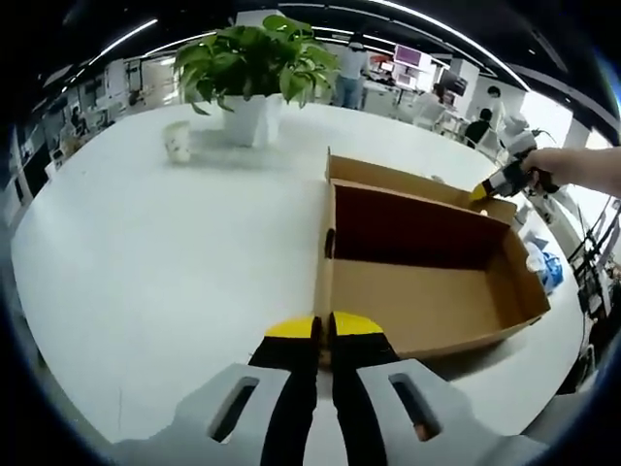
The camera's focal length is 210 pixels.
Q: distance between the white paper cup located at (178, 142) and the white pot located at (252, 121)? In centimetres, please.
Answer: Roughly 17.1 cm.
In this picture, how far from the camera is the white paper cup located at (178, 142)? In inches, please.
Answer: It's 13.1 in away.
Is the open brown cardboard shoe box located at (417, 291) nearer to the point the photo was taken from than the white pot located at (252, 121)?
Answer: Yes
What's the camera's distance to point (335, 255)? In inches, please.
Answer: Looks like 9.7 in.
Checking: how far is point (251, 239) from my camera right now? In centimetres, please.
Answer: Approximately 25.4 cm.
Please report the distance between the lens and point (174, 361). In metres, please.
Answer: Maybe 0.129 m.
